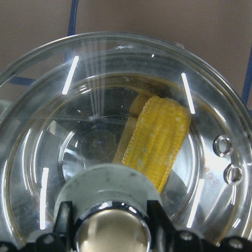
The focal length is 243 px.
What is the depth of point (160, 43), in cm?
20.1
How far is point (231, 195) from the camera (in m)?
0.22
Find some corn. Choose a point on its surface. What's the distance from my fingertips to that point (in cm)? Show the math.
Where the fingertips would meet: at (109, 215), depth ≈ 16.0 cm
Corn: at (158, 136), depth ≈ 23.2 cm
Forward = object depth - fingertip depth = 23.2 - 16.0 = 7.2 cm
Right of the fingertips ≈ 5.2 cm
Down from the fingertips ≈ -4.8 cm
Total distance = sqrt(forward^2 + right^2 + down^2) = sqrt(7.2^2 + 5.2^2 + (-4.8)^2) = 10.1 cm
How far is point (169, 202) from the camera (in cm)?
26.5
